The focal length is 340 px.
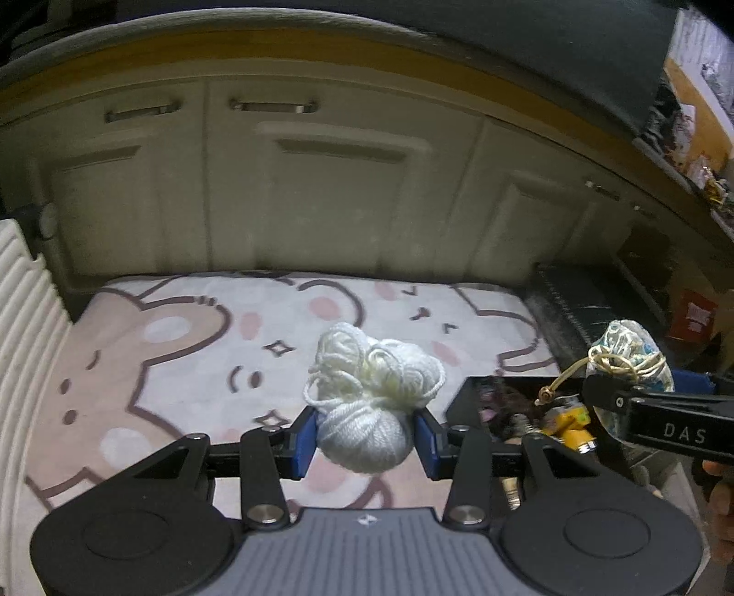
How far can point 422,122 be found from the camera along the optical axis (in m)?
0.367

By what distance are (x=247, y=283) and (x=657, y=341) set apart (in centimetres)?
71.6

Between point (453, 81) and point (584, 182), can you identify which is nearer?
point (453, 81)

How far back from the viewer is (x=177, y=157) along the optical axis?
341 mm

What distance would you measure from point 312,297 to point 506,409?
0.964 ft

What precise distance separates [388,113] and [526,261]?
0.373 meters

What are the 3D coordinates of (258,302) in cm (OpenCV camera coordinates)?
(-14.6, -4.2, 45.0)

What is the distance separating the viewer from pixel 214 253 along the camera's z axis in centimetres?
46.2

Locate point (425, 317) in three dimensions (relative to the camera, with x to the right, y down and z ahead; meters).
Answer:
(0.088, -0.023, 0.498)

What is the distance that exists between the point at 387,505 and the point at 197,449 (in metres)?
0.257

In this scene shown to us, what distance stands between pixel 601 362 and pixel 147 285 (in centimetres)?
53.3

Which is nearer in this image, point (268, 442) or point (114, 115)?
point (268, 442)

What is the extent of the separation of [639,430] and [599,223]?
58.6 cm

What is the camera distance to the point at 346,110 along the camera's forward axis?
342 mm

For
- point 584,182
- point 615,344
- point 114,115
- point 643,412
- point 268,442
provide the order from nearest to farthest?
point 268,442
point 643,412
point 615,344
point 114,115
point 584,182

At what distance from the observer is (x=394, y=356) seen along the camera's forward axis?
136 millimetres

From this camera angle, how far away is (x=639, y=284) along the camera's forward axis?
1.537 ft

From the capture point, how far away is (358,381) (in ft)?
0.450

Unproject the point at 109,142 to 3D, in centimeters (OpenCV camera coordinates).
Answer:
(-32.4, -24.2, 28.9)

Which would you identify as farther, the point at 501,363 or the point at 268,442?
the point at 501,363

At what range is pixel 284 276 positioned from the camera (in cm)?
49.3

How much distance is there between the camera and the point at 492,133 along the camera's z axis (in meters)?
0.383

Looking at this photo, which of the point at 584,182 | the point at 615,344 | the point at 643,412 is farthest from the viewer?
the point at 584,182
